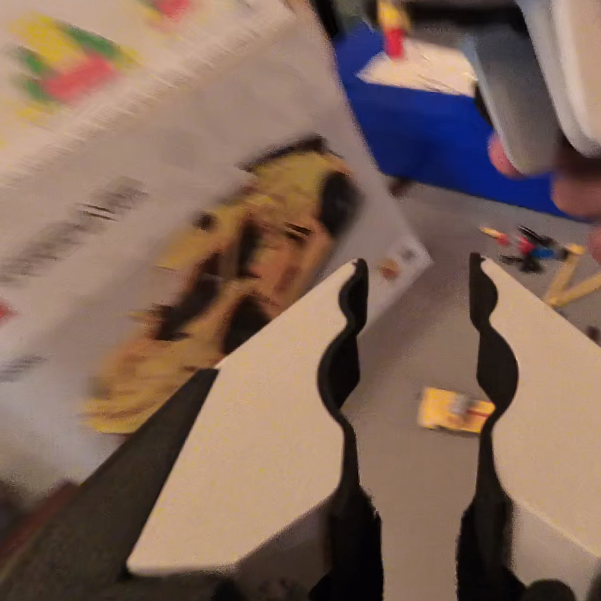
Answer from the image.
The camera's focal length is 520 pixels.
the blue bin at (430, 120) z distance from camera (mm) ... 417
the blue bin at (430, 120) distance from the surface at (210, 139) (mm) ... 196
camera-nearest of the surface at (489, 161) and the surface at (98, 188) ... surface at (98, 188)
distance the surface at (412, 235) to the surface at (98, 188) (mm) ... 221
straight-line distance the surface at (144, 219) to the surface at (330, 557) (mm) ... 250
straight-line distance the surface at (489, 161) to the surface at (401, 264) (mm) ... 113
